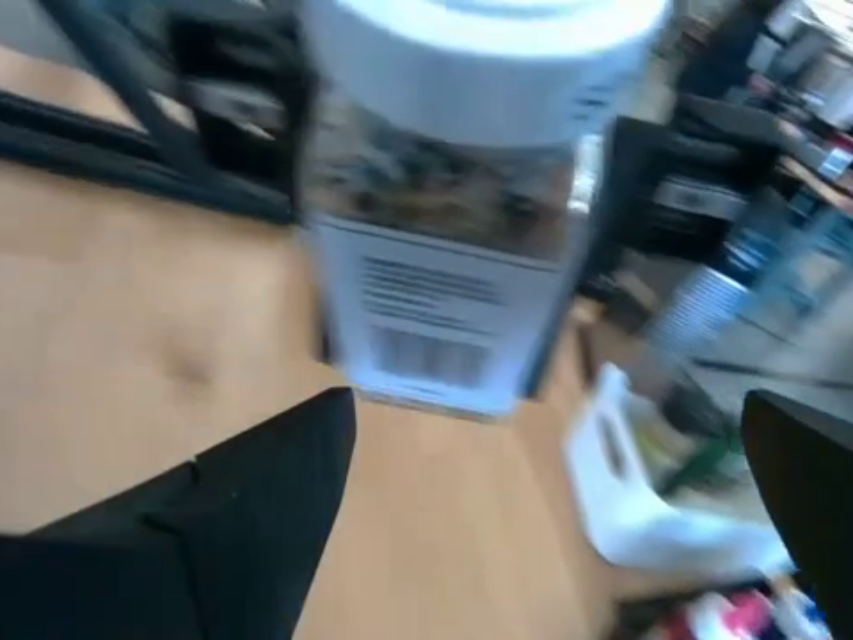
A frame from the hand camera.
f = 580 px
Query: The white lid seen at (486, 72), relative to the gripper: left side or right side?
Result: left
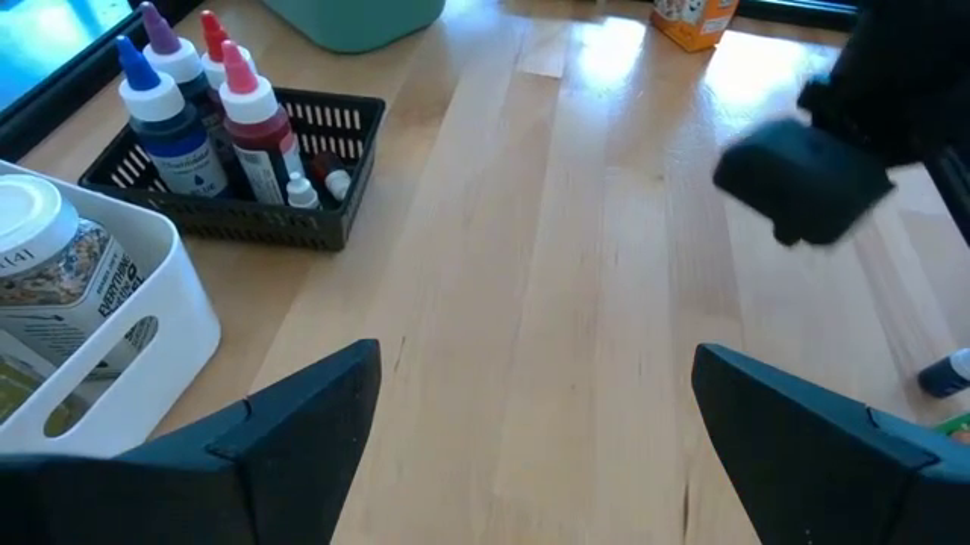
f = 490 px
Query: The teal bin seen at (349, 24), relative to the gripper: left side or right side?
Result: left
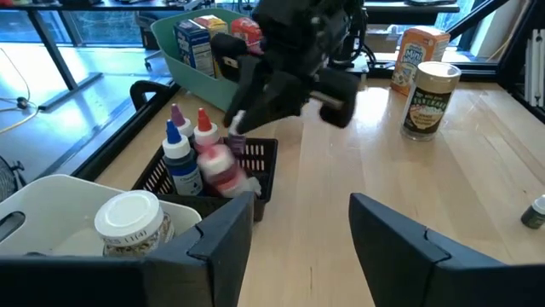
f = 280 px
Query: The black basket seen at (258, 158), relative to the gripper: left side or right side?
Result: left
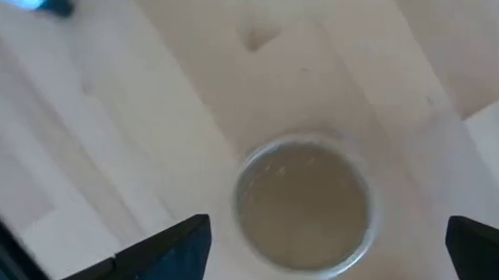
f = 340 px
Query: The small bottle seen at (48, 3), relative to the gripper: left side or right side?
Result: left
